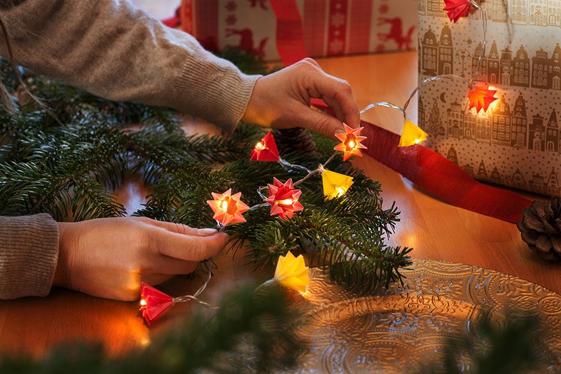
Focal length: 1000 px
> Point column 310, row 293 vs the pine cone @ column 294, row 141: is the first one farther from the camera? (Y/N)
N
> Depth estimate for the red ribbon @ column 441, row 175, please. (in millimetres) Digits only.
1361
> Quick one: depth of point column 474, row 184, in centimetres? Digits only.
133.8
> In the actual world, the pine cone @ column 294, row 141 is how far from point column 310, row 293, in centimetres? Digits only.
31.0
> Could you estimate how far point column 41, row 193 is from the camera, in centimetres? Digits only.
125.4
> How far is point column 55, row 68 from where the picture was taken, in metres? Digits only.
1.377
